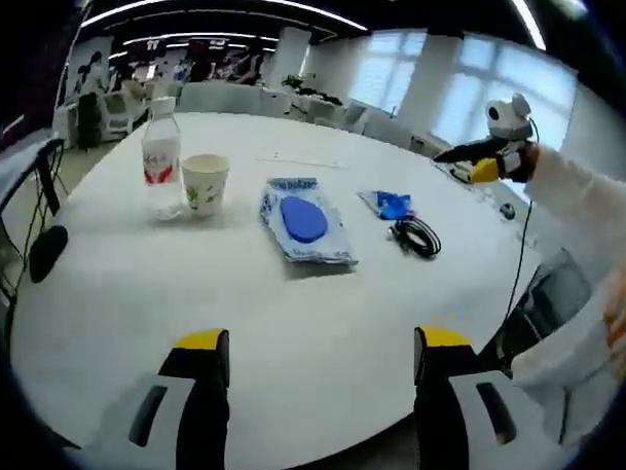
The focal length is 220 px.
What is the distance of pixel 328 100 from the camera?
320.8 centimetres

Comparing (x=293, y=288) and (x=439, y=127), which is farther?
(x=439, y=127)

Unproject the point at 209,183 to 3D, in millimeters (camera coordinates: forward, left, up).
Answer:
(261, 139, 68)

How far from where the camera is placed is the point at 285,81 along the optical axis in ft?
10.069

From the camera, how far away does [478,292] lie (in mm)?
352

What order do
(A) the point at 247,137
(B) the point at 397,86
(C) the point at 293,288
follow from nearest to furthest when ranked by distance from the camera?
(C) the point at 293,288 → (A) the point at 247,137 → (B) the point at 397,86

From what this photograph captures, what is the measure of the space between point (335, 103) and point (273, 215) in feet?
11.798

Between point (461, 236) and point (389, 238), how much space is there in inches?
12.58

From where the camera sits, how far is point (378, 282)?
0.301 metres

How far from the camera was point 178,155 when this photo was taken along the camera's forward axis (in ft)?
0.763

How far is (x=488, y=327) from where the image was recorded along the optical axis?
0.280 meters

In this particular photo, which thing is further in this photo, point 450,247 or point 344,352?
point 450,247

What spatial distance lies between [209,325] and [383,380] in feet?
0.625

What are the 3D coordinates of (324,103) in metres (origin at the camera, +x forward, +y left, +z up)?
(3.001, -0.161, 2.091)

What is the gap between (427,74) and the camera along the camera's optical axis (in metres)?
2.188

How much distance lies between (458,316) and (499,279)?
0.302 metres

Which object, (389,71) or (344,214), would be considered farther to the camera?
(389,71)

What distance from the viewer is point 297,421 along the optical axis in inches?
5.41

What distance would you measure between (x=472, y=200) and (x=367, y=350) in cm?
121.1

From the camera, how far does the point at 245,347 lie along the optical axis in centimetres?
18.1

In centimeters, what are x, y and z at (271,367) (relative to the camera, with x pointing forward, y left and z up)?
(17.3, 3.9, -12.3)

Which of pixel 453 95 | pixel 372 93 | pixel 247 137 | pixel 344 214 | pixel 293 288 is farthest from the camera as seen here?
pixel 372 93

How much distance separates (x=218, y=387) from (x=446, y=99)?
10.568 ft
